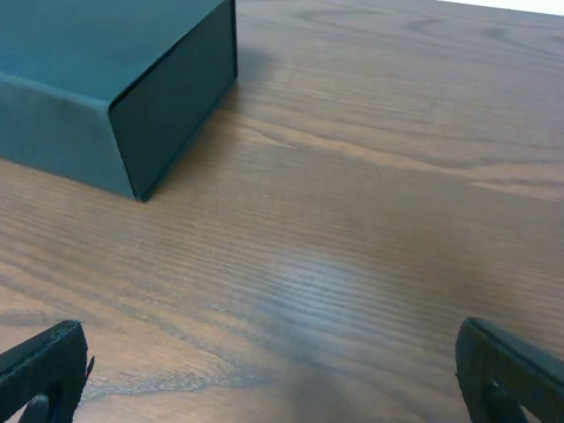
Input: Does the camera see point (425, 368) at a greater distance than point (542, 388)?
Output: Yep
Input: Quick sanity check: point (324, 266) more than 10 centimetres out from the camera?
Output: Yep
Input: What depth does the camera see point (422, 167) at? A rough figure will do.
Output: Around 31 centimetres
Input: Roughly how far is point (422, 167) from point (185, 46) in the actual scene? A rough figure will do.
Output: Around 20 centimetres
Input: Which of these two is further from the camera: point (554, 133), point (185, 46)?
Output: Point (554, 133)
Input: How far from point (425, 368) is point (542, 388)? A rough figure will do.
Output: Around 15 centimetres
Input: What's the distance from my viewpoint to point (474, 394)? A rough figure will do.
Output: Around 9 centimetres
